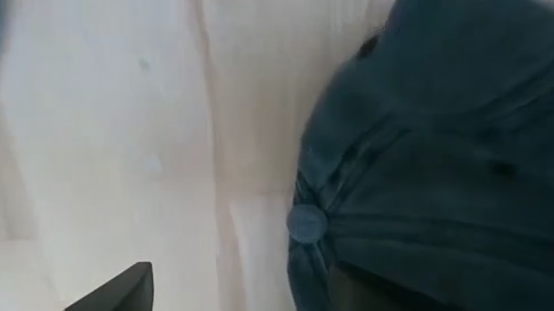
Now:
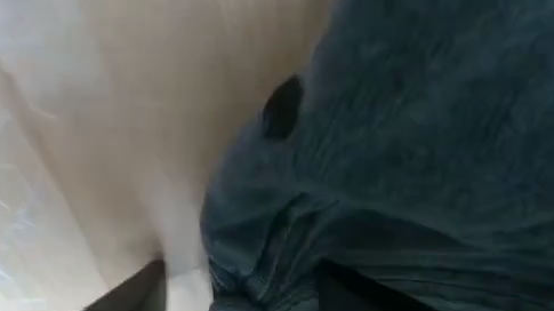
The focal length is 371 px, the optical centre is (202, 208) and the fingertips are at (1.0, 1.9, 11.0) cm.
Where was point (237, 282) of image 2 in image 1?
[313, 193]
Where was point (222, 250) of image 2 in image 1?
[312, 157]
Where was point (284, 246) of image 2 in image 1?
[351, 172]
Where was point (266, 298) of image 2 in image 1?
[330, 210]
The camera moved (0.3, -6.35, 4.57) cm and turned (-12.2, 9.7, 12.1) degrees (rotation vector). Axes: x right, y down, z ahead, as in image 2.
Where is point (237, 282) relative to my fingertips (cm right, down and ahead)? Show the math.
Match in image 1: (313, 193)
Lens distortion: small
With the camera's turn undone = (313, 193) rotated by (12.2, -9.7, -12.1) degrees = (236, 98)
Shift in y = 98 - 282 = -184 px
Pixels from centre = 98 - 208 = -110 px
Depth = (focal length * move down - pixels from centre * move ahead) / shift = (371 * (-6.35) - (-110) * 4.57) / (-184) = (-2355.85 - (-502.7)) / (-184) = -1853.15 / (-184) = 10.1 cm
Right of the camera = (x - centre x) * depth / focal length = (237 - 202) * 10.1 / 371 = 1.0 cm
Down from the camera = (y - centre y) * depth / focal length = (282 - 208) * 10.1 / 371 = 2.0 cm
From the fingertips = (right, down, depth) - fingertips = (1.0, 2.0, 10.1) - (1.0, 1.9, 11.0) = (0.0, 0.1, -0.9) cm
Between the fingers? yes
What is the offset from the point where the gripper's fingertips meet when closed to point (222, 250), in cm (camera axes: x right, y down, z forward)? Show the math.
Match in image 1: (312, 157)
Lens distortion: small
With the camera's turn undone = (312, 157) rotated by (12.2, -9.7, -12.1) degrees = (229, 60)
Shift in y = 60 - 250 = -190 px
Pixels from centre = 60 - 208 = -148 px
Depth = (focal length * move down - pixels from centre * move ahead) / shift = (371 * (-6.35) - (-148) * 4.57) / (-190) = (-2355.85 - (-676.36)) / (-190) = -1679.49 / (-190) = 8.8 cm
Right of the camera = (x - centre x) * depth / focal length = (222 - 202) * 8.8 / 371 = 0.5 cm
Down from the camera = (y - centre y) * depth / focal length = (250 - 208) * 8.8 / 371 = 1.0 cm
From the fingertips = (right, down, depth) - fingertips = (0.5, 1.0, 8.8) - (1.0, 1.9, 11.0) = (-0.5, -0.9, -2.2) cm
Between the fingers? maybe
